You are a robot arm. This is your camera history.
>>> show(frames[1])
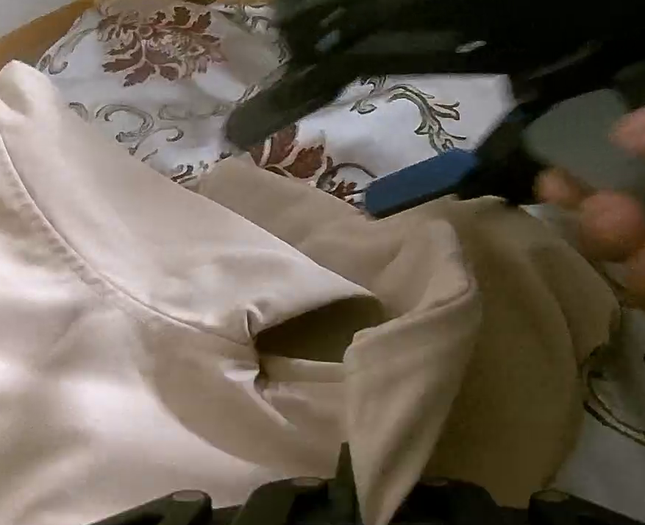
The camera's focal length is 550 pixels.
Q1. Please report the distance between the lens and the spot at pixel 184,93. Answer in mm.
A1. 522

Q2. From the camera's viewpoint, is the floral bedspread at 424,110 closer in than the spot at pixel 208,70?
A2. Yes.

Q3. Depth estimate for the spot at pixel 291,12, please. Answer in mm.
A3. 144

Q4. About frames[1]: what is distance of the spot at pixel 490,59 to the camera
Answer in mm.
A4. 145

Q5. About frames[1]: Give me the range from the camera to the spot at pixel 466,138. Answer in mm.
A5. 327

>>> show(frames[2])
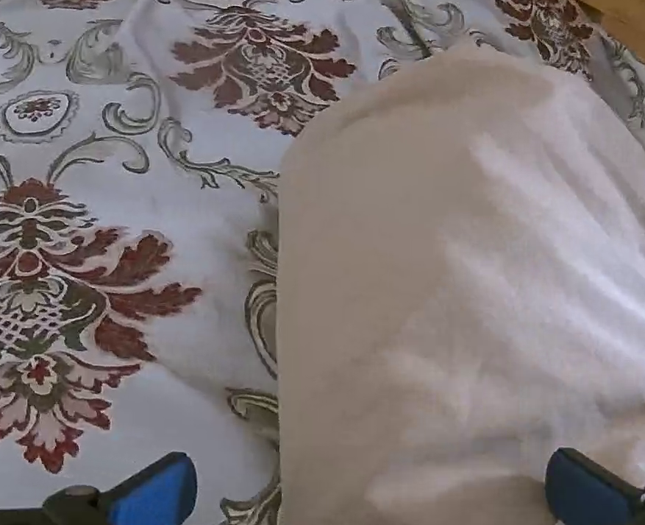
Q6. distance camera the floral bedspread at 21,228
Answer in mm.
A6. 270

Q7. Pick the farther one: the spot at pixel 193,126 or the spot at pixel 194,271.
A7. spot at pixel 193,126

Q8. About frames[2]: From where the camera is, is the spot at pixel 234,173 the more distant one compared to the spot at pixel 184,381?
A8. Yes.

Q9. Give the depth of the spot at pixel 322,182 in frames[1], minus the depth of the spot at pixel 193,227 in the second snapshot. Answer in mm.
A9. 73

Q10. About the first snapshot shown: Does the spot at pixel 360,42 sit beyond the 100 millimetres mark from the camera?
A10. Yes.

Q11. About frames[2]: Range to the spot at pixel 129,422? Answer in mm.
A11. 200

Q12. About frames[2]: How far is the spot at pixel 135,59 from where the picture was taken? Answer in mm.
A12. 405

